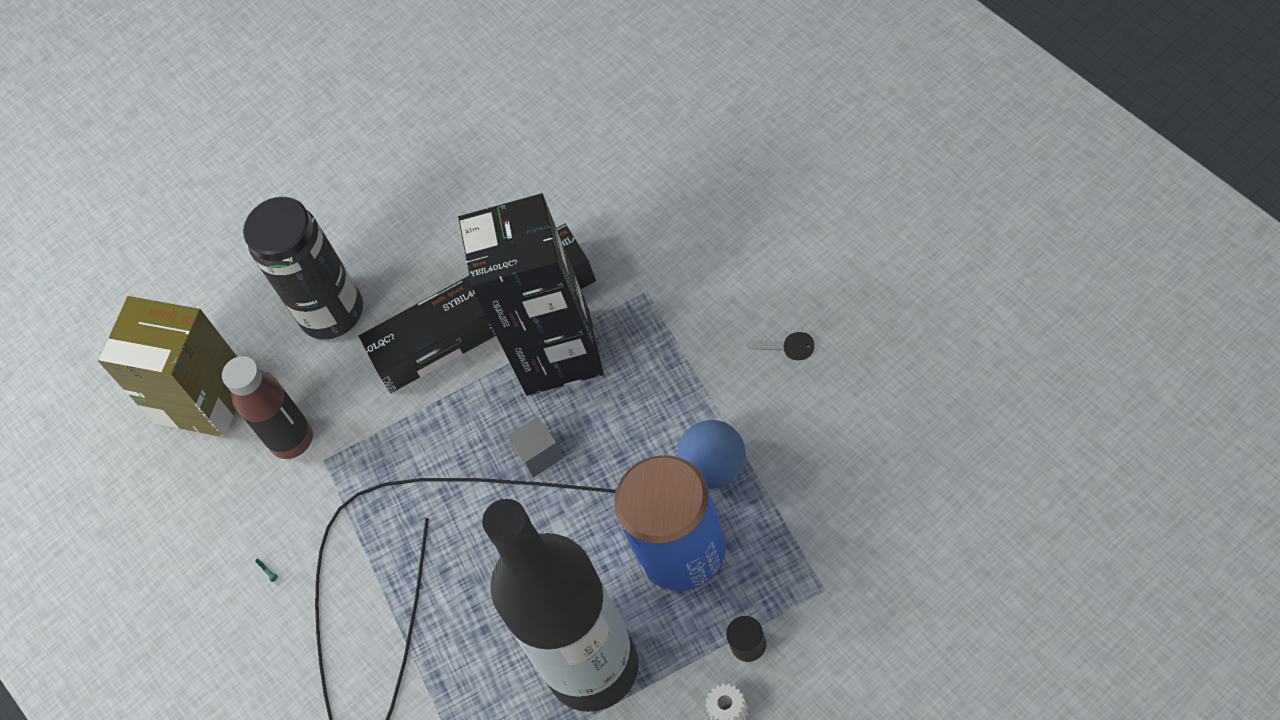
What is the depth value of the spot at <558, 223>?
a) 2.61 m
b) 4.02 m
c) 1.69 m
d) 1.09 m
c) 1.69 m
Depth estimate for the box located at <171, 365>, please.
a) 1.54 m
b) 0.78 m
a) 1.54 m
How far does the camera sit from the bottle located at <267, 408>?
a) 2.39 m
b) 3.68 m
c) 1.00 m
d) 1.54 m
d) 1.54 m
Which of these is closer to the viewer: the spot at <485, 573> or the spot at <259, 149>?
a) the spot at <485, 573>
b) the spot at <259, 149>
a) the spot at <485, 573>
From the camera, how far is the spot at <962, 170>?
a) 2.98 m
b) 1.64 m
b) 1.64 m
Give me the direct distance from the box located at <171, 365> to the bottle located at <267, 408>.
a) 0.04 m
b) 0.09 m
b) 0.09 m
